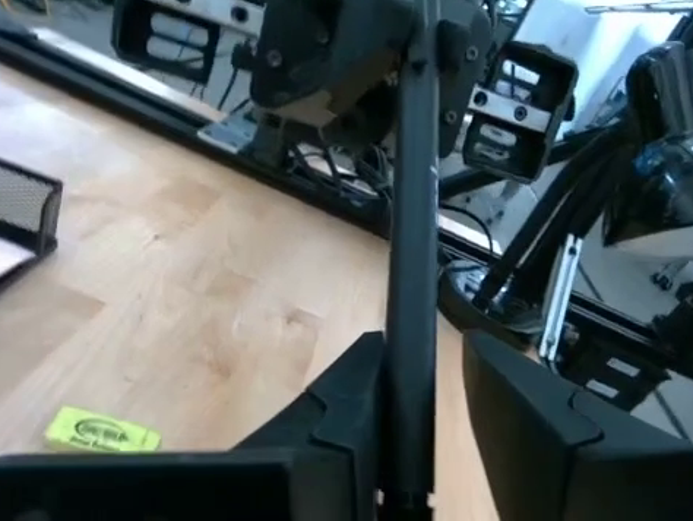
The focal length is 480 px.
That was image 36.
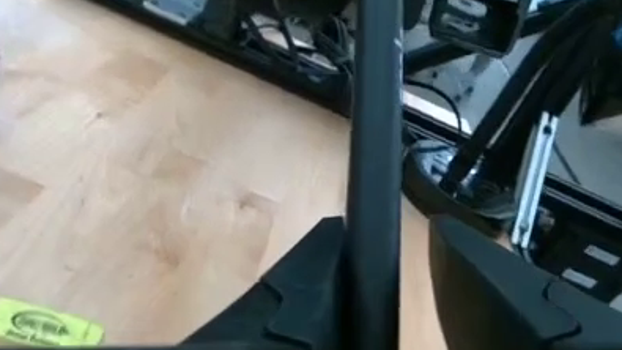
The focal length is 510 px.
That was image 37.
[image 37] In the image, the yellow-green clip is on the left.
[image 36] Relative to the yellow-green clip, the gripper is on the right.
